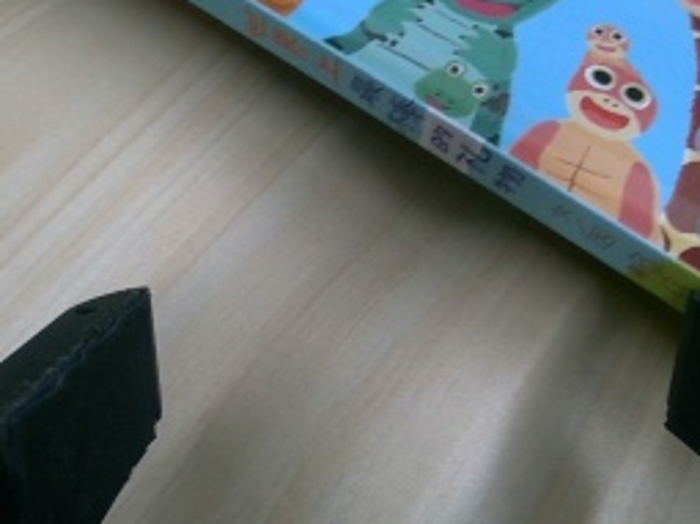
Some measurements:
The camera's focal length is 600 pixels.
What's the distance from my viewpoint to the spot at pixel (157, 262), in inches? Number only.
5
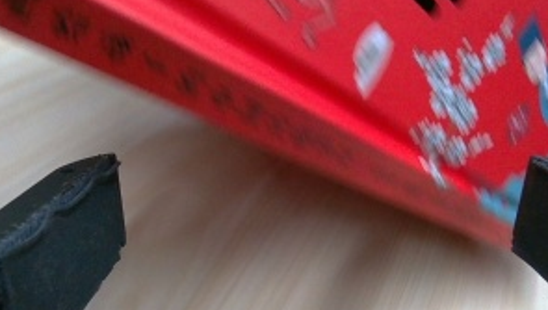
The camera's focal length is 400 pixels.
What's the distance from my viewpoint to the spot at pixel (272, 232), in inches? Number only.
7
